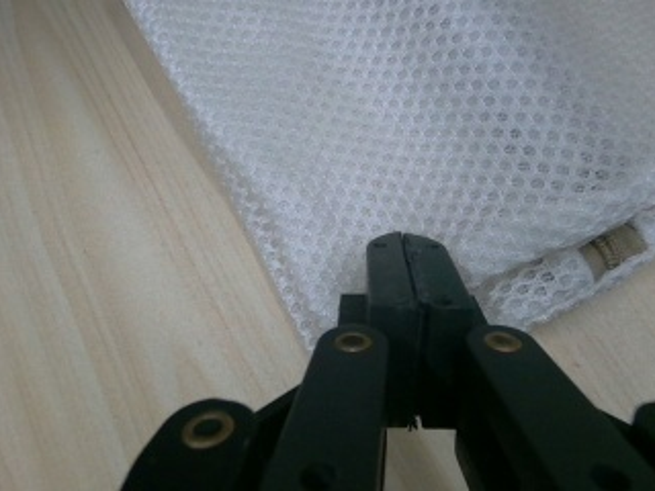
how far away is the spot at 242,99 from the camera in this shot
[m]
0.136 m
Quick one: depth of the spot at 586,275? [m]
0.093 m
From the camera, how far is the spot at 297,379? [m]
0.114 m
Depth reading at the spot at 293,316? [m]
0.115 m
Not the pixel distance, the real one: how far is the spot at 242,99 from the spot at 572,260? [m]
0.101 m
Need depth of the spot at 572,260 from the camera. [m]
0.093 m
